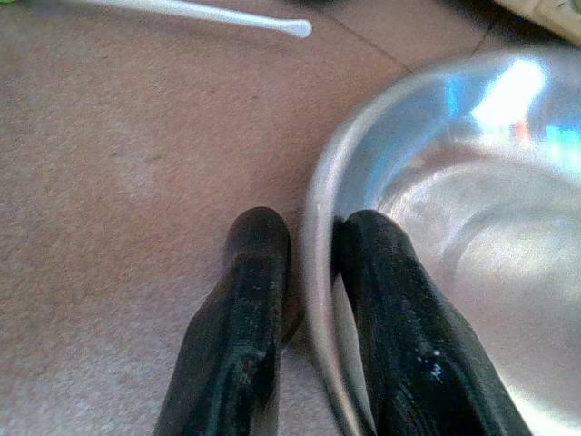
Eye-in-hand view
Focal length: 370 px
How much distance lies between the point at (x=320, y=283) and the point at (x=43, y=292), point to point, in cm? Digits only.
7
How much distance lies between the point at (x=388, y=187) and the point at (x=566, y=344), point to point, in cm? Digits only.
7
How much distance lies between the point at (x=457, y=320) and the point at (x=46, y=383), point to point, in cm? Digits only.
9
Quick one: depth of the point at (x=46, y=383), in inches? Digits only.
3
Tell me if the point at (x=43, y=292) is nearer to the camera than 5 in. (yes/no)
Yes
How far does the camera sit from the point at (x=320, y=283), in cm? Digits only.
9
